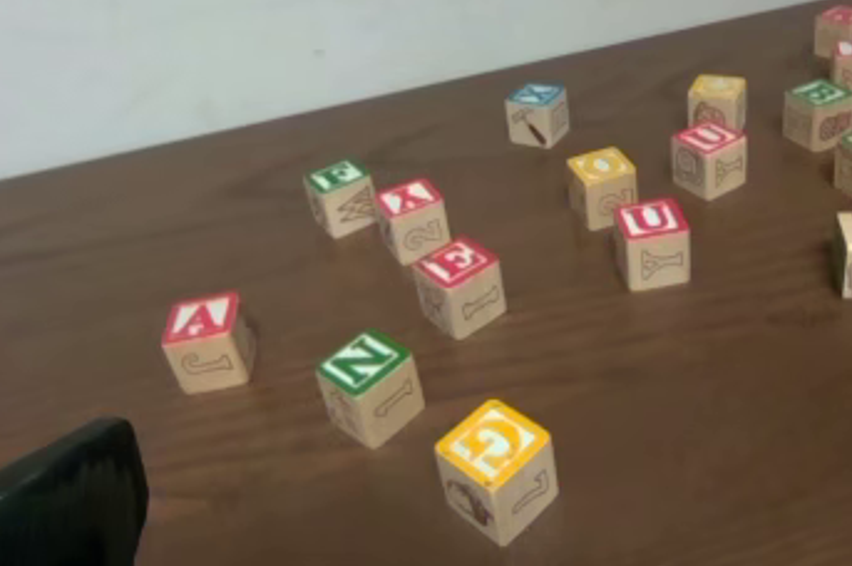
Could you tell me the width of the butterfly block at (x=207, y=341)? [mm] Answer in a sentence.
I'd say 37 mm.
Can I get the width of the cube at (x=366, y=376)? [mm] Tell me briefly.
Close to 42 mm.
